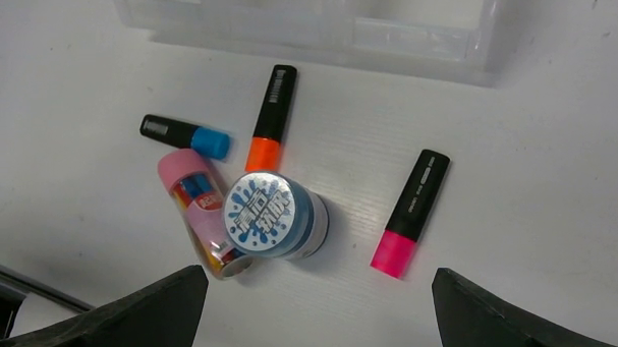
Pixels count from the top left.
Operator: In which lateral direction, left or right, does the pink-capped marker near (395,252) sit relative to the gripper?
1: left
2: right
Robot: 2
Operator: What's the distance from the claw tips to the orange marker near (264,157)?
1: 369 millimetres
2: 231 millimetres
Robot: 2
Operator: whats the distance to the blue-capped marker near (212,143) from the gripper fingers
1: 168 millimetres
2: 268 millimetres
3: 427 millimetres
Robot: 2
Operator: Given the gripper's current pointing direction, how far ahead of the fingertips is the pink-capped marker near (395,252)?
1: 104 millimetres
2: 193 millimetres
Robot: 1
